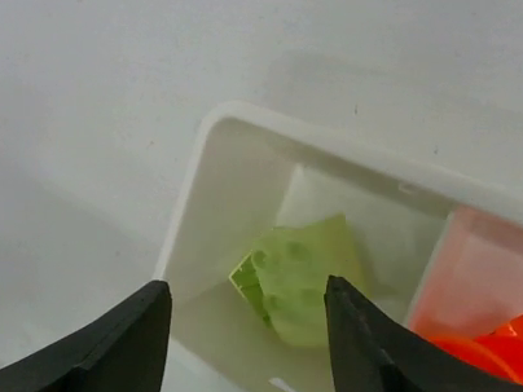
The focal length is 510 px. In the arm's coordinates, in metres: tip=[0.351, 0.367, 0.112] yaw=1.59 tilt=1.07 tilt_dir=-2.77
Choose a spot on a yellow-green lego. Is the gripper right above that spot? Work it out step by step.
Yellow-green lego: pixel (303, 277)
Going straight down, the gripper lands at: (359, 282)
Gap right in the picture ≈ -0.011 m
Gap up in the picture ≈ 0.003 m
Picture right, in the arm's axes = (cos(yaw), sin(yaw)) = (cos(1.59), sin(1.59)) = (-0.019, 1.000)
Picture up, in the arm's axes = (-sin(yaw), cos(yaw)) = (-1.000, -0.019)
Move = gap right * picture right + gap up * picture up = -0.011 * (-0.019, 1.000) + 0.003 * (-1.000, -0.019) = (-0.003, -0.011) m
Goal = tip + move = (0.351, 0.367) + (-0.003, -0.011) = (0.348, 0.356) m
Distance to move = sqrt((-0.003)^2 + (-0.011)^2) = 0.011 m
Lined up (within 0.02 m)? 0.011 < 0.02, so yes
